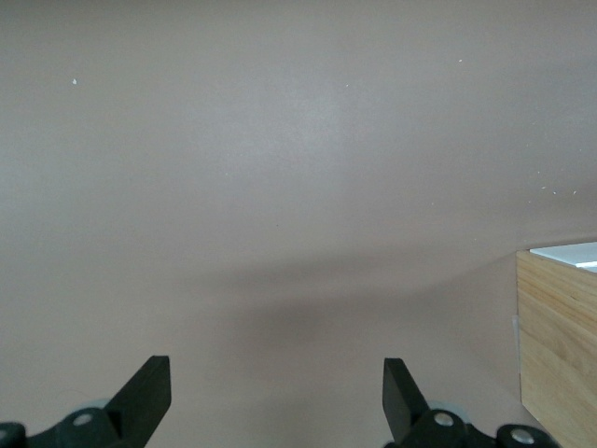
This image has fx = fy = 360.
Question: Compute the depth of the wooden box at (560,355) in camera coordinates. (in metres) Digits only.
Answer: 0.47

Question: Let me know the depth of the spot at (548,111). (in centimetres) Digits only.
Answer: 52

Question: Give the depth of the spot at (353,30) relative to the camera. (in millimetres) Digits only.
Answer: 508

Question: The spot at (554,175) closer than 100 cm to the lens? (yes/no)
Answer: yes

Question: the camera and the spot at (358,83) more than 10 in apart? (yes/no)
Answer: yes

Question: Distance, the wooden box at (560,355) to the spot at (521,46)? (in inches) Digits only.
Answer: 17

